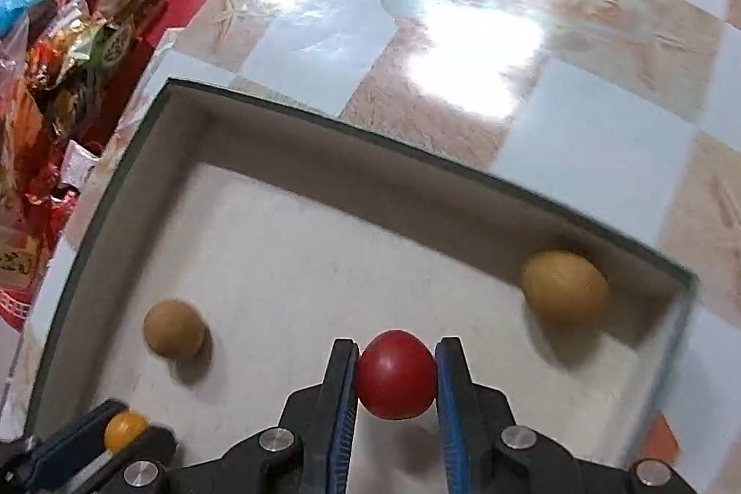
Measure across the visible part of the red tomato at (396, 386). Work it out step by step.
True span ~ 2.4 cm
Endpoints: (396, 329), (396, 420)
Span in the image = 420 - 329 = 91 px
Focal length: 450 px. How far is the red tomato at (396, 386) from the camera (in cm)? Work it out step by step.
Depth = focal length * true span / span in the image = 450 * 2.4 / 91 = 11.9 cm
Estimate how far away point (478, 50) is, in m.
0.17
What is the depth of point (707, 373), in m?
0.12
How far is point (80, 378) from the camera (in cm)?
17.3
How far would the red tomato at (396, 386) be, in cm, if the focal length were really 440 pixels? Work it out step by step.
Depth = focal length * true span / span in the image = 440 * 2.4 / 91 = 11.6 cm
